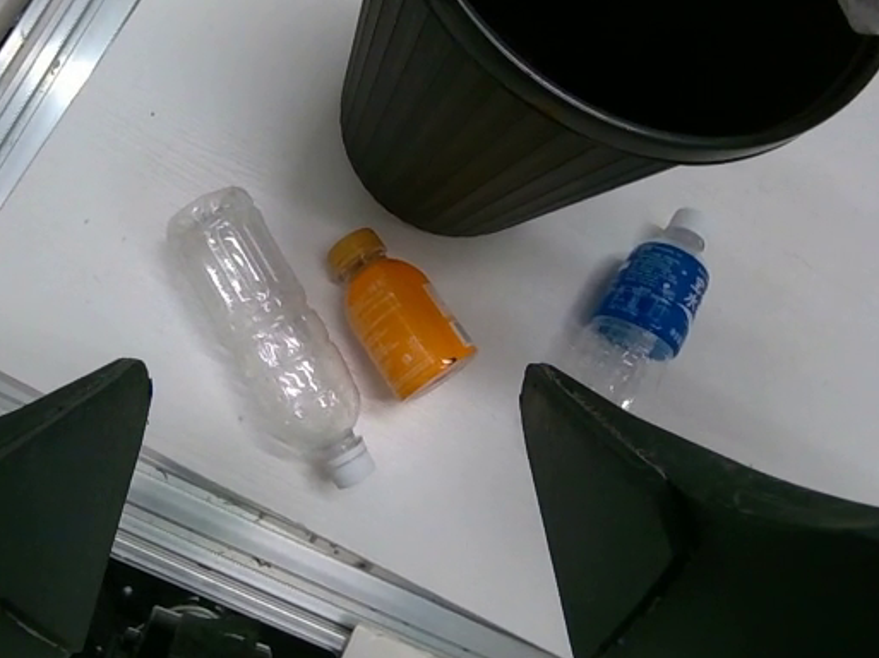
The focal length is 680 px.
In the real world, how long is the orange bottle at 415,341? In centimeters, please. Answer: 11.8 centimeters
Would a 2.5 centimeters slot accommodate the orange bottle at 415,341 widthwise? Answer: No
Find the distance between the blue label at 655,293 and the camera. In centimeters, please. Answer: 48.4 centimeters
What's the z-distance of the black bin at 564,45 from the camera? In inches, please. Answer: 18.7 inches
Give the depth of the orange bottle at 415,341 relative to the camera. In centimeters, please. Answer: 43.2 centimeters
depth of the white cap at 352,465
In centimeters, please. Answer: 43.8 centimeters
